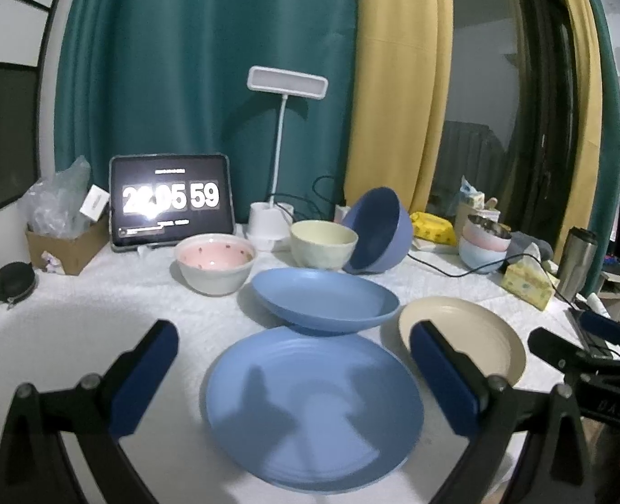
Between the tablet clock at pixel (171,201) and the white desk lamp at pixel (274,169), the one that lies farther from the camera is the white desk lamp.
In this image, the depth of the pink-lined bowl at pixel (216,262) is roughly 43.1 centimetres.
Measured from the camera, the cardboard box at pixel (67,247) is 30.8 centimetres away.
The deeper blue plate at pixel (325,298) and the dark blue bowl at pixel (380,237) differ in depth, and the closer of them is the deeper blue plate.
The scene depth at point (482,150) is 136.5 centimetres.
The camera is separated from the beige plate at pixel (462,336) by 34.0 centimetres.
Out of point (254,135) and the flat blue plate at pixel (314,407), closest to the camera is the flat blue plate at pixel (314,407).
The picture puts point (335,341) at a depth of 30.3 centimetres.
